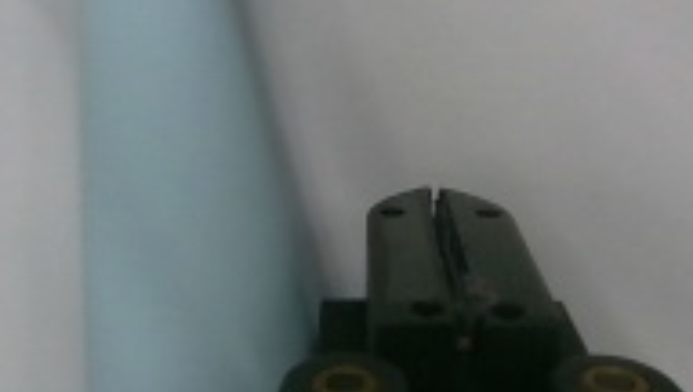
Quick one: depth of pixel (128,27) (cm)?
around 9.6 cm
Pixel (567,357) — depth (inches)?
around 2.9 in
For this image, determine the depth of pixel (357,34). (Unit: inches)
around 5.1 in
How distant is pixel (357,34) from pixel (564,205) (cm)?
around 4.3 cm
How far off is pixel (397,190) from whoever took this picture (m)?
around 0.120 m
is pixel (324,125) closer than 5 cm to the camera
nope
